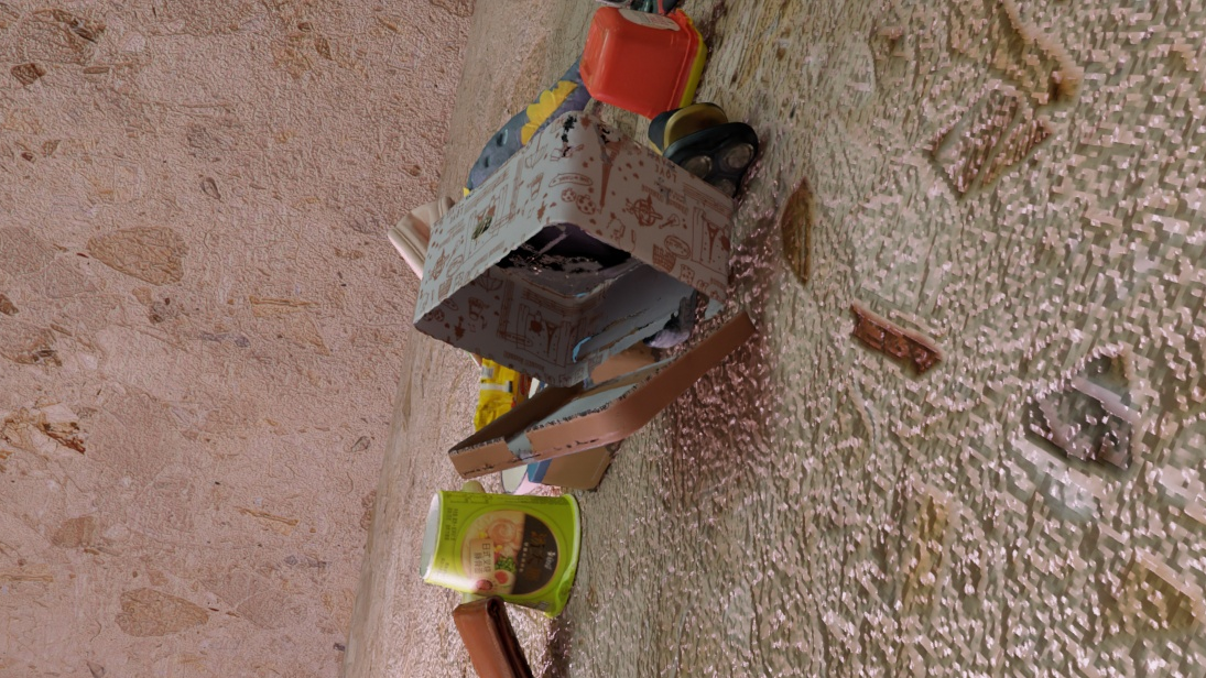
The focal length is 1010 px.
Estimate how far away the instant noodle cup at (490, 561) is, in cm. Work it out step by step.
Edge pixels: (421, 553), (580, 553)
Real span parallel to the image plane ~ 14.0 cm
Span in the image = 580 - 421 = 159 px
Depth = focal length * real span / span in the image = 1010 * 14.0 / 159 = 88.9 cm
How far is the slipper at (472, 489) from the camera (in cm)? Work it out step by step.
Edge pixels: (472, 479), (472, 600)
Real span parallel to the image plane ~ 13.8 cm
Span in the image = 600 - 479 = 121 px
Depth = focal length * real span / span in the image = 1010 * 13.8 / 121 = 115.2 cm
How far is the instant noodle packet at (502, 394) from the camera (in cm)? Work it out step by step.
Edge pixels: (481, 358), (481, 429)
Real span parallel to the image plane ~ 6.3 cm
Span in the image = 429 - 358 = 71 px
Depth = focal length * real span / span in the image = 1010 * 6.3 / 71 = 89.6 cm
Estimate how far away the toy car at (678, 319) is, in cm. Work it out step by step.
Edge pixels: (698, 292), (646, 346)
Real span parallel to the image plane ~ 5.1 cm
Span in the image = sqrt((698 - 646)**2 + (346 - 292)**2) = 75 px
Depth = focal length * real span / span in the image = 1010 * 5.1 / 75 = 68.7 cm
